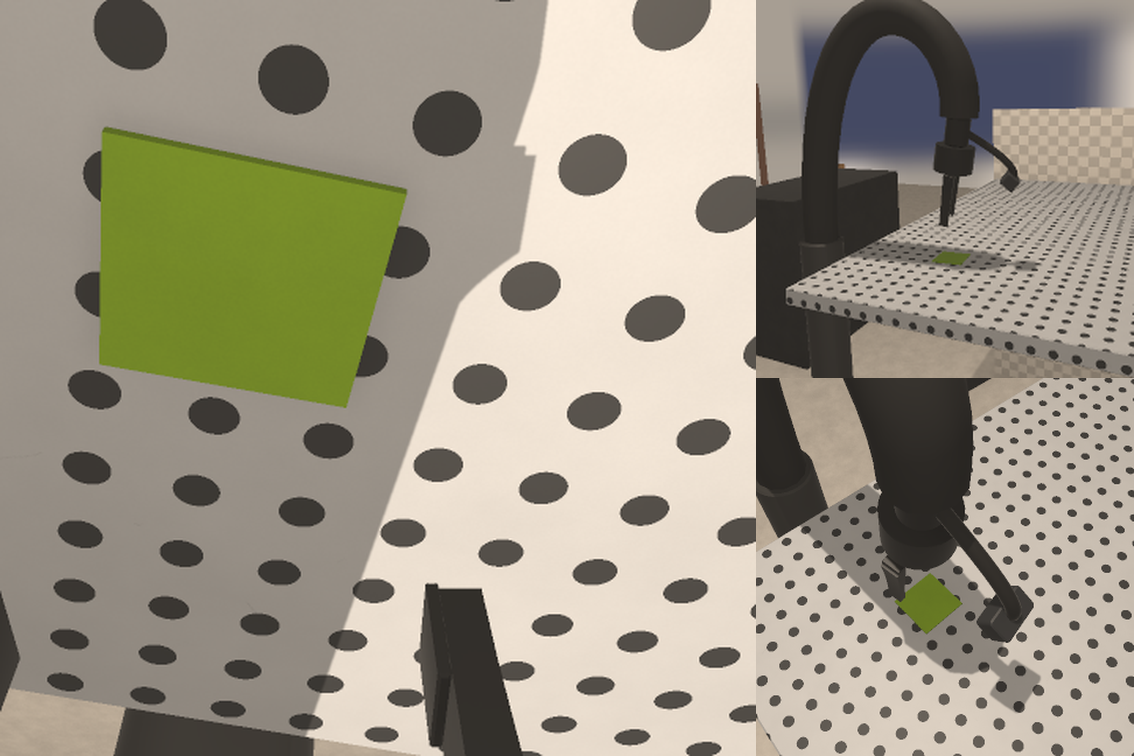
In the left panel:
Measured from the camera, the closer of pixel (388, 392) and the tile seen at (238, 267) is the tile seen at (238, 267).
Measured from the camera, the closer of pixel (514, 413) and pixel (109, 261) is pixel (109, 261).
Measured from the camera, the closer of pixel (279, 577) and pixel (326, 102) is pixel (326, 102).
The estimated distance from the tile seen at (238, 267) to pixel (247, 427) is 2.0 in.
